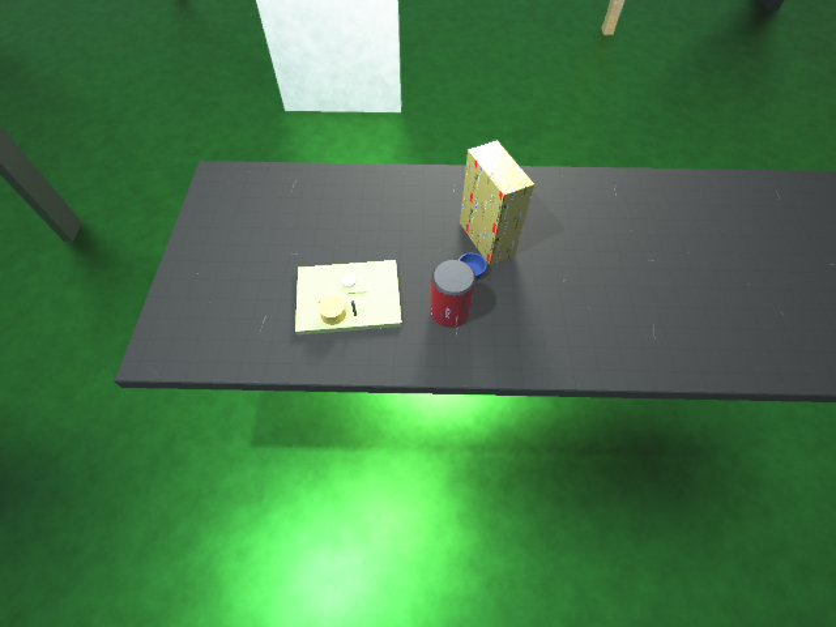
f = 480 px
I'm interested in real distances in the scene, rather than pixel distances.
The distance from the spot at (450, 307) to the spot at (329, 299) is 21.6 cm.
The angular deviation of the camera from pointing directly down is 32 deg.
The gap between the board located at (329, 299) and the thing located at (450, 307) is 5.4 cm.
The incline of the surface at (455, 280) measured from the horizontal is 0 deg.
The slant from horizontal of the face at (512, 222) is 90 deg.
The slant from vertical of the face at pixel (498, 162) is 90 deg.
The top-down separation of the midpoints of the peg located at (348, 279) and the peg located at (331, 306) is 7.5 cm.
